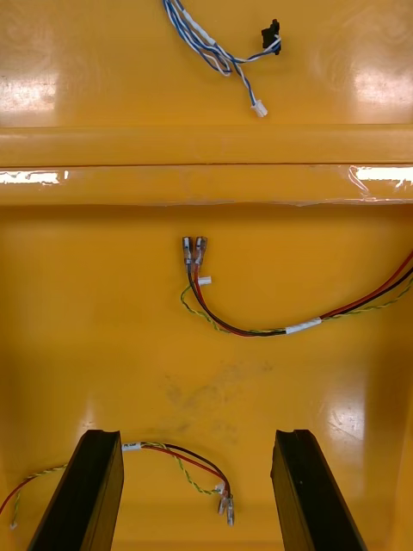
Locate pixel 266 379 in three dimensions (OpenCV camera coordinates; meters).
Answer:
(0.046, 0.072, 0.234)

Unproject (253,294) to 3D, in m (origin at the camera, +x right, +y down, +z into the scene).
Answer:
(0.035, 0.012, 0.218)

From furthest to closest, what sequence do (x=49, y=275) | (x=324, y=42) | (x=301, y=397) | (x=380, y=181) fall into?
(x=301, y=397)
(x=49, y=275)
(x=324, y=42)
(x=380, y=181)

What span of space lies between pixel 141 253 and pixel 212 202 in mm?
82

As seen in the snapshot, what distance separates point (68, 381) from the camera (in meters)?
0.235

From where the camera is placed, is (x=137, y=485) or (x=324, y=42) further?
(x=137, y=485)

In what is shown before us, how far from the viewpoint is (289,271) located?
0.215 meters

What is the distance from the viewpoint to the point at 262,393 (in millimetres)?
237

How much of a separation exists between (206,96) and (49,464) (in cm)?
27.6

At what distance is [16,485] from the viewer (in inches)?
10.10

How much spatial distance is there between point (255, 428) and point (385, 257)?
0.483 feet

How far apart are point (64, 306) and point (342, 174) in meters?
0.179

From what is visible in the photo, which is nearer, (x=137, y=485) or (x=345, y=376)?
(x=345, y=376)

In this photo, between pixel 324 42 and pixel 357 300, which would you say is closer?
pixel 324 42

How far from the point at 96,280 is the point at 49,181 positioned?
87 millimetres

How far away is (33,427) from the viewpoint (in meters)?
0.244

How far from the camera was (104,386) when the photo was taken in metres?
0.235

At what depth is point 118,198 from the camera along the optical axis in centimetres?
14.2

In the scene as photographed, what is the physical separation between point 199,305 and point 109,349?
68 mm

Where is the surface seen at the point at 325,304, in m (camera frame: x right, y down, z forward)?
(0.082, 0.019, 0.220)

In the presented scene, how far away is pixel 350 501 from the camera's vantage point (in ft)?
0.855

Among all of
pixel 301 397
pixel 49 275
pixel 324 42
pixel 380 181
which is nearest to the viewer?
pixel 380 181

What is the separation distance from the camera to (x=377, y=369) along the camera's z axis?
0.232 m
